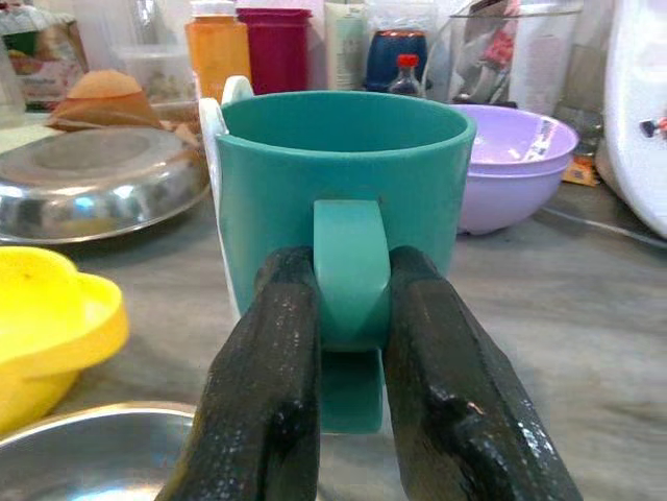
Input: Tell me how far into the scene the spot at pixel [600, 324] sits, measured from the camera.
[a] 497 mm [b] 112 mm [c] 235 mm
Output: [c]
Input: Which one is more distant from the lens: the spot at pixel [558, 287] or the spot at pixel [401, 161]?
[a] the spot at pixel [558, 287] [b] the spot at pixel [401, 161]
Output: [a]
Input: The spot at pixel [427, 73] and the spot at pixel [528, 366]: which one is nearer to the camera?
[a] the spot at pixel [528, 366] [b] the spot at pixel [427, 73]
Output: [a]
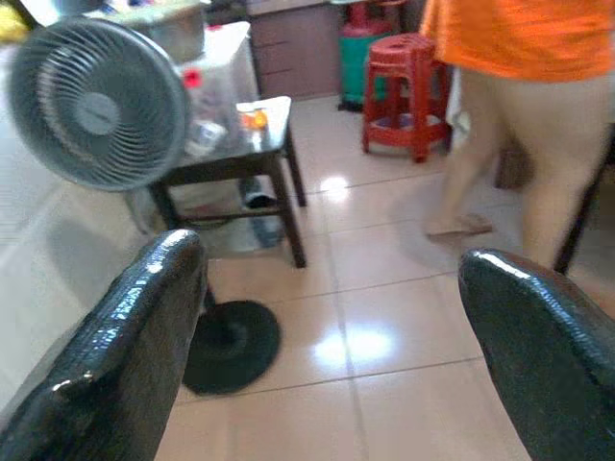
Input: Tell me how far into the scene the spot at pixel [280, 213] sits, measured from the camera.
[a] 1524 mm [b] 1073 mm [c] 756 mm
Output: [b]
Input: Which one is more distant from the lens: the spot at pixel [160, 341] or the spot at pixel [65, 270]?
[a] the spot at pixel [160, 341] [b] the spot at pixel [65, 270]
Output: [b]
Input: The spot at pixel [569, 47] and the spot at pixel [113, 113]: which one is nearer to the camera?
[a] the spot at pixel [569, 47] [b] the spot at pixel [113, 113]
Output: [b]
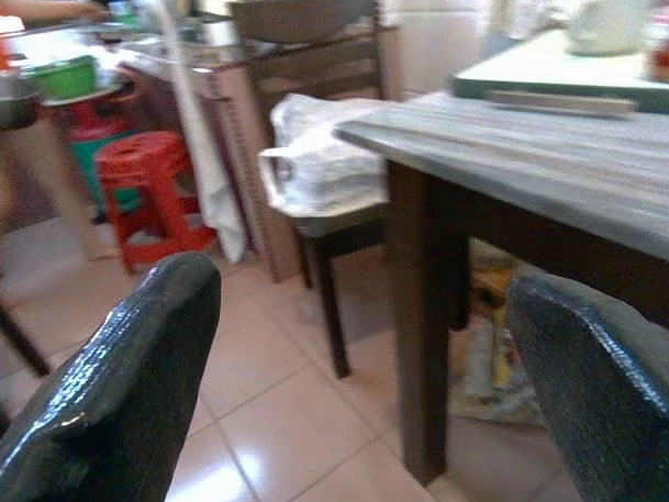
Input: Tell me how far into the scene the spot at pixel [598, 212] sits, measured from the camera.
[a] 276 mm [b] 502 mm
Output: [a]
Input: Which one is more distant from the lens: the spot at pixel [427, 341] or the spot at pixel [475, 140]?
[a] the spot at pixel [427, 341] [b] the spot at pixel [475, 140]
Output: [a]
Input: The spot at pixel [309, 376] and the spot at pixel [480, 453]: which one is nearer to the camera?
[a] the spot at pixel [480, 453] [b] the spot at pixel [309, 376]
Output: [a]
